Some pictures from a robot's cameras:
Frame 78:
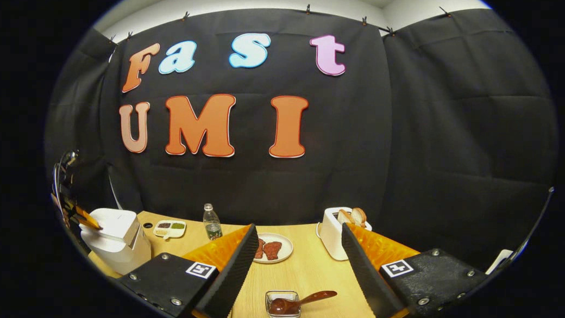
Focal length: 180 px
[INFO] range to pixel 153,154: 713mm
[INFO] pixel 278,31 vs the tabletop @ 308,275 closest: the tabletop @ 308,275
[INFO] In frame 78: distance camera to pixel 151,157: 715mm
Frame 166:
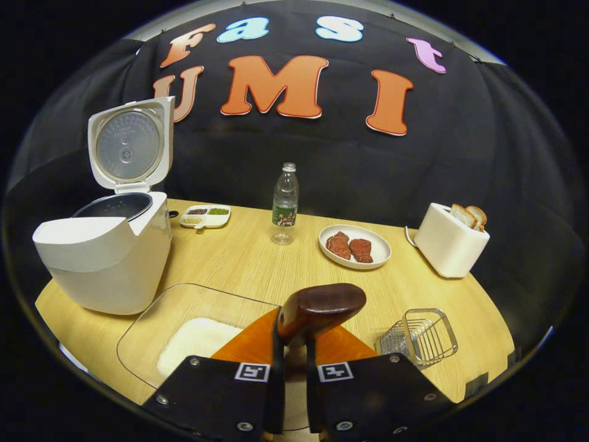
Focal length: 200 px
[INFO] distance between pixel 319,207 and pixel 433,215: 401mm
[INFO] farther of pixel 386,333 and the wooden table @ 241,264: the wooden table @ 241,264
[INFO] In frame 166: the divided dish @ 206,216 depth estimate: 598mm
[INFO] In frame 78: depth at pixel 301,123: 743mm
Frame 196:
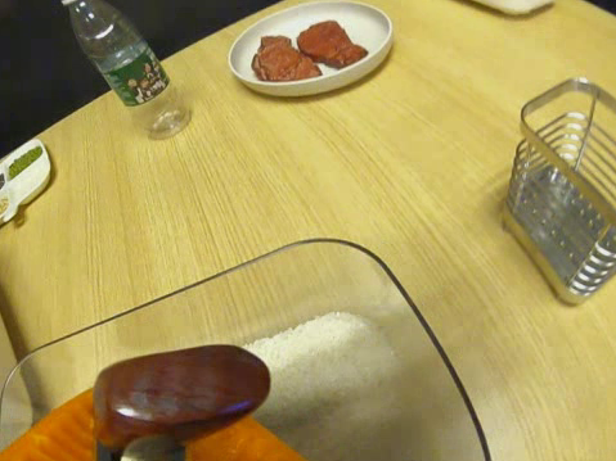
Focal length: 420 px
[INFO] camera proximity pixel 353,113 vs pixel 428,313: pixel 428,313
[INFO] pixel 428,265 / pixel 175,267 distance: 196mm
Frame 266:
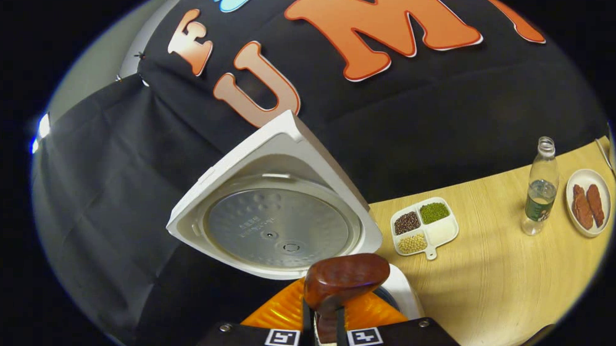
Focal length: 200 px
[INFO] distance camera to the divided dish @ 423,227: 392mm
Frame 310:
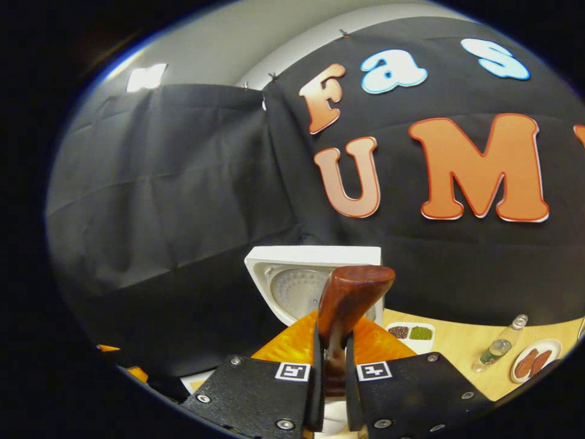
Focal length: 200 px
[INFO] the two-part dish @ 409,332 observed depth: 403mm
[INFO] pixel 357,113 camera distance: 539mm
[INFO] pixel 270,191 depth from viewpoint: 906mm
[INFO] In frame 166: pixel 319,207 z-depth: 722mm
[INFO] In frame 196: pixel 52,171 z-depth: 476mm
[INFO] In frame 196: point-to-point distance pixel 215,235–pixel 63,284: 163mm
